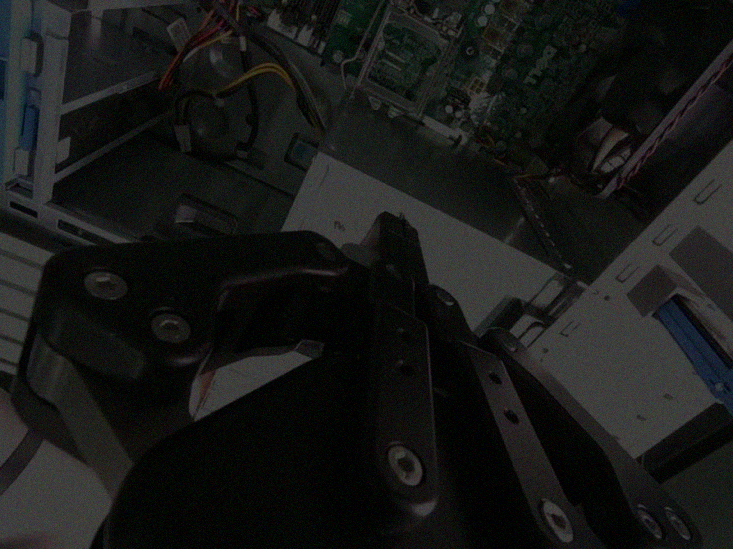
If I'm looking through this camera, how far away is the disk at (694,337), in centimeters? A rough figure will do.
33

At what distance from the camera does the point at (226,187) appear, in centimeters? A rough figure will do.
34

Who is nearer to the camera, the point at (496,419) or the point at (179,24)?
point at (496,419)

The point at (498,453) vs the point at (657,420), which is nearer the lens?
point at (498,453)

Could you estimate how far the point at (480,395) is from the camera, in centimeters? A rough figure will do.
9

